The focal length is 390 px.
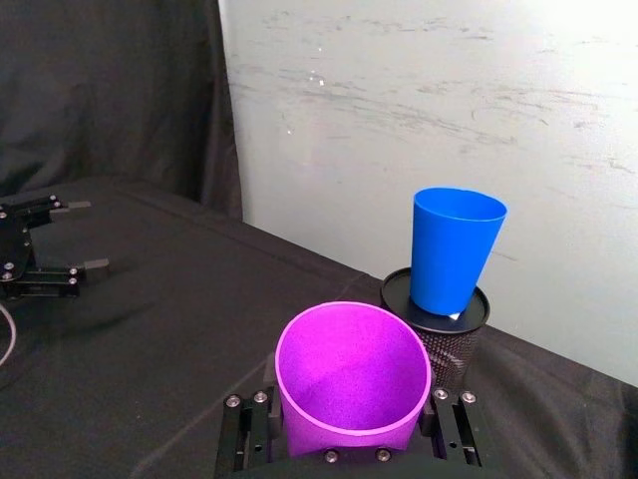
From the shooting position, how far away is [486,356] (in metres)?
0.387

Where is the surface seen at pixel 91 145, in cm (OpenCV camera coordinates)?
(-43.8, -18.4, 75.3)

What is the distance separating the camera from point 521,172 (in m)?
0.601

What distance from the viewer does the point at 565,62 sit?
0.518 meters

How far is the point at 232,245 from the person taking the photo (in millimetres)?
564

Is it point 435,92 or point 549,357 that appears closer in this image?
point 549,357

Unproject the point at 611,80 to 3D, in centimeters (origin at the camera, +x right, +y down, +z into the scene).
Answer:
(37.4, -20.4, 49.5)

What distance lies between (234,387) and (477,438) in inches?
10.25

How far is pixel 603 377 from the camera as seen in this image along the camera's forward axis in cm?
37.4

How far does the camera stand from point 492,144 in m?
0.613

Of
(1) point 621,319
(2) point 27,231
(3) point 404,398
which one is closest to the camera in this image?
(3) point 404,398

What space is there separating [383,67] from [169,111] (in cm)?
45.4

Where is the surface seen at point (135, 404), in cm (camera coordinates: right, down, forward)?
(-15.2, 13.6, 32.3)

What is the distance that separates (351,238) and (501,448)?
599 mm

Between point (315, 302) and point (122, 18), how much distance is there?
63.5 centimetres

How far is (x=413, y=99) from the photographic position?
67.0 centimetres

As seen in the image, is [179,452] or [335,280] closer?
[179,452]

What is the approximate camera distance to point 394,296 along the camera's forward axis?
0.314 meters

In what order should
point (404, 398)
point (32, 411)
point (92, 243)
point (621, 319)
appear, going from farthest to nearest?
point (621, 319), point (92, 243), point (32, 411), point (404, 398)

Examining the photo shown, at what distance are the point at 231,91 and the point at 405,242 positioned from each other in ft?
1.817

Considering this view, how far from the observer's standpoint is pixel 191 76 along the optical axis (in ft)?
2.786

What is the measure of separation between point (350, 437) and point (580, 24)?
0.600 m

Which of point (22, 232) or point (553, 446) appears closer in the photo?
point (553, 446)
